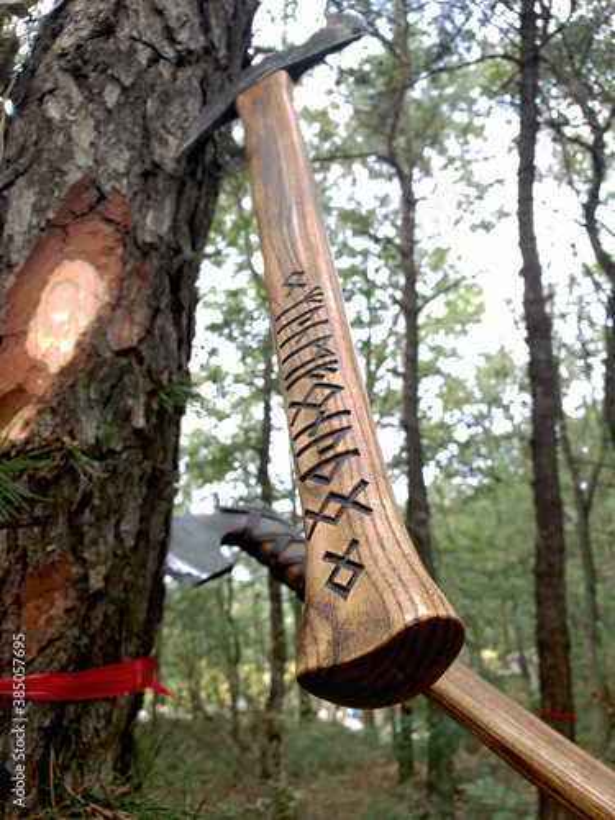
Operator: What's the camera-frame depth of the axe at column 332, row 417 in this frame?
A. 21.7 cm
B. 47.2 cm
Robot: B.
